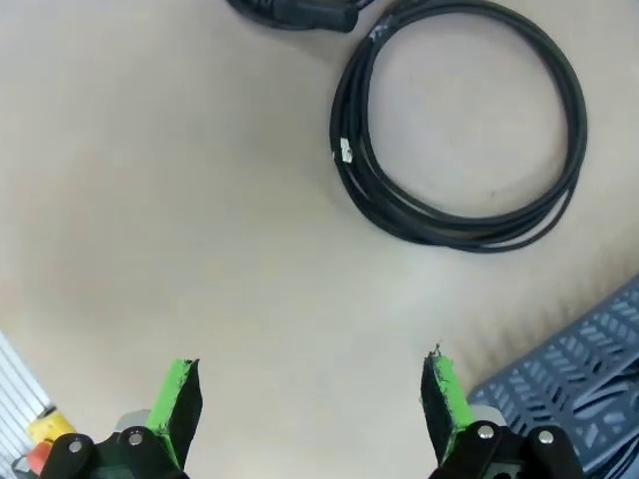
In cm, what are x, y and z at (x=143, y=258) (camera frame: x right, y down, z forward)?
(-12.0, 1.2, 26.7)

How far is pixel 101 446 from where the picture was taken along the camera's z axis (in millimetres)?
99

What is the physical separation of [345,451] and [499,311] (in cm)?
16.1

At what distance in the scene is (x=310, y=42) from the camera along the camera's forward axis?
23.6 centimetres

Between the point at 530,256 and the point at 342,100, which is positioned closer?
the point at 342,100

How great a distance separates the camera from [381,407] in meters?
0.290

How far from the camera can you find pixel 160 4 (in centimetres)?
23.0

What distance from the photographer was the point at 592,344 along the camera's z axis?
0.778 ft

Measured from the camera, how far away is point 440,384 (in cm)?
13.0

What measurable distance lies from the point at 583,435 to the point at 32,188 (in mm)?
392

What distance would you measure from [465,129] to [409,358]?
6.28 inches

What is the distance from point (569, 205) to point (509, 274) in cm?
6.6

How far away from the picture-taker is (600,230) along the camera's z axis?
258 mm

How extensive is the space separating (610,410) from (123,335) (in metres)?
0.326

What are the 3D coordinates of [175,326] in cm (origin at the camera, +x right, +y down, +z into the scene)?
(-10.1, 6.1, 27.8)

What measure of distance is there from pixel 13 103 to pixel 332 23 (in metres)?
0.241

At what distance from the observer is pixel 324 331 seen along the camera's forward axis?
27.7 cm

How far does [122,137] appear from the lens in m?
0.249

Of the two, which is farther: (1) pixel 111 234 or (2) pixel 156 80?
(1) pixel 111 234

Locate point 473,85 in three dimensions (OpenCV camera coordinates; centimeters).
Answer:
(9.7, -9.7, 24.0)
